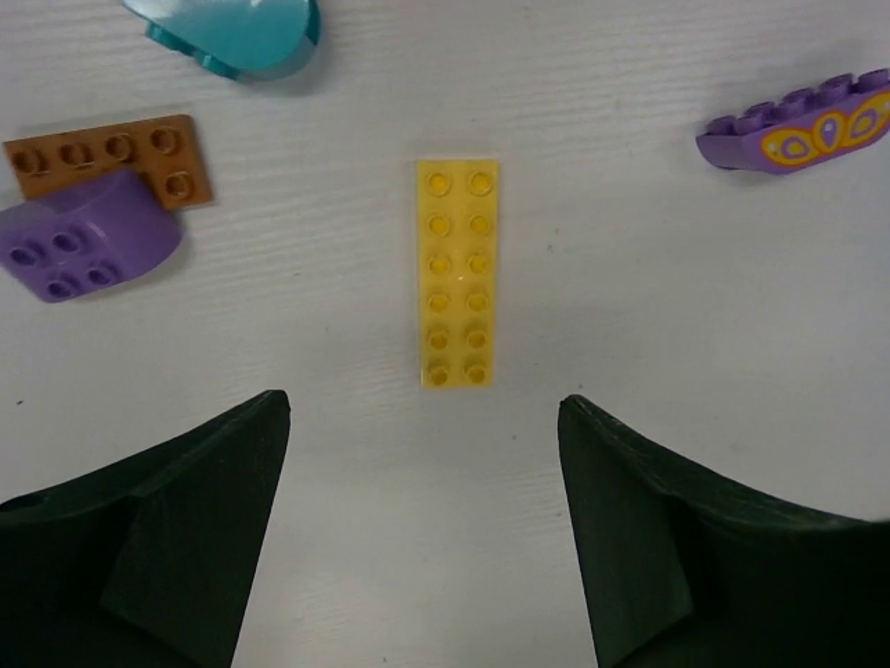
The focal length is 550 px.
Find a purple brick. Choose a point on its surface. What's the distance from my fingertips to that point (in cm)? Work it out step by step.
Where the fingertips would meet: at (419, 404), depth ≈ 14.9 cm
Purple brick: at (88, 237), depth ≈ 18.2 cm
Ahead = object depth - fingertip depth = 18.2 - 14.9 = 3.3 cm
Right of the fingertips ≈ -11.3 cm
Down from the fingertips ≈ -5.3 cm
Straight-line distance = √(ahead² + right² + down²) = √(3.3² + (-11.3)² + (-5.3)²) = 12.9 cm
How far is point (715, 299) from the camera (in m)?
0.244
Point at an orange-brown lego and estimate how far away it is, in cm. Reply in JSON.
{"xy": [159, 146], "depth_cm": 19.3}
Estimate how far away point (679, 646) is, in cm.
7.6
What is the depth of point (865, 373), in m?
0.266
